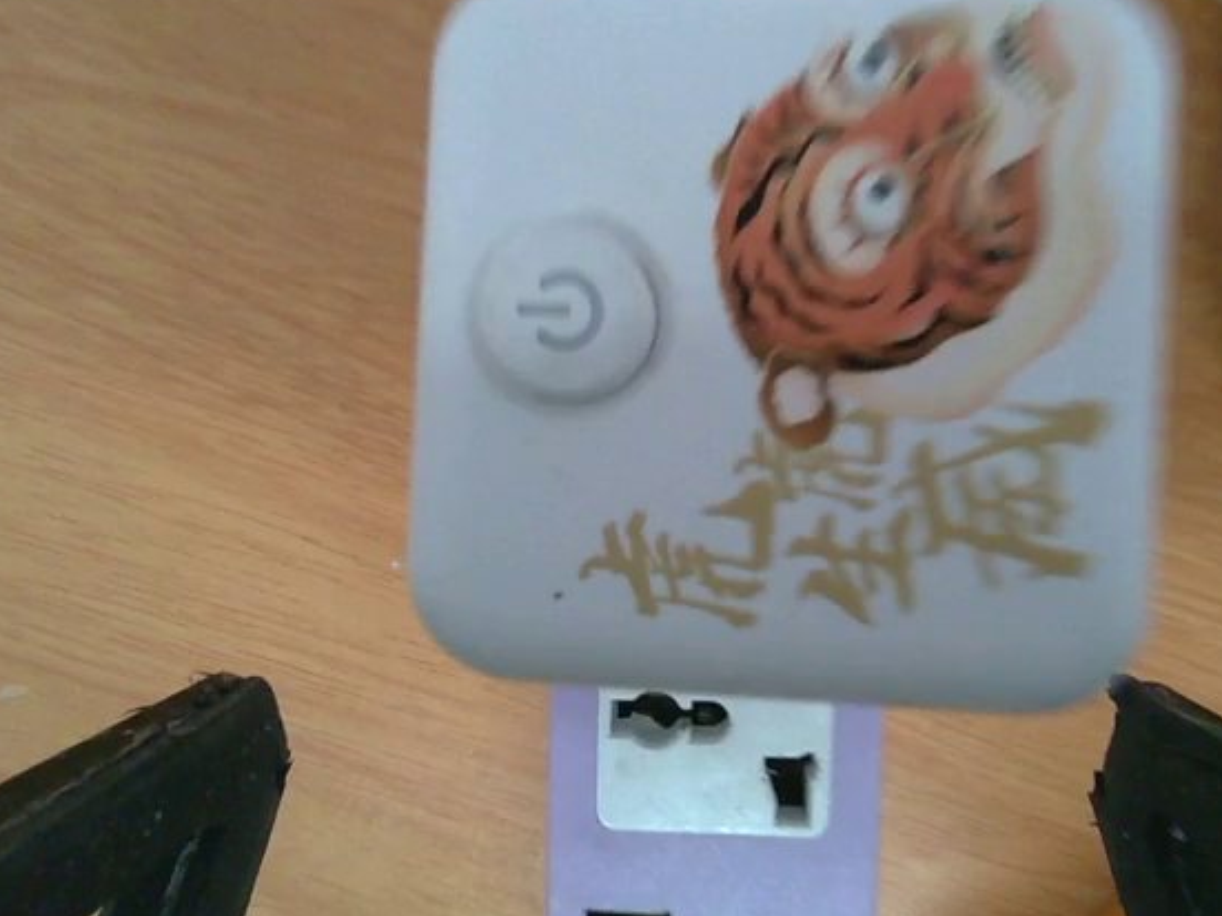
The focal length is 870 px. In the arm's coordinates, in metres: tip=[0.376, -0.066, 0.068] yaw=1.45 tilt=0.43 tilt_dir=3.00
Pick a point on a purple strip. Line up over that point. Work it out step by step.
Purple strip: at (790, 894)
Going straight down, the gripper lands at: (683, 605)
Error right in the image ≈ 0.016 m
Error up in the image ≈ -0.035 m
Image right, in the arm's axes = (cos(yaw), sin(yaw)) = (cos(1.45), sin(1.45)) = (0.121, 0.993)
Image up, in the arm's axes = (-sin(yaw), cos(yaw)) = (-0.993, 0.121)
Move = error right * image right + error up * image up = 0.016 * (0.121, 0.993) + (-0.035) * (-0.993, 0.121) = (0.037, 0.012) m
Target = tip + move = (0.376, -0.066) + (0.037, 0.012) = (0.413, -0.054) m
Distance to move = sqrt(0.037^2 + 0.012^2) = 0.039 m
Lined up before the move (within 0.02 m)? 0.039 >= 0.02, so no
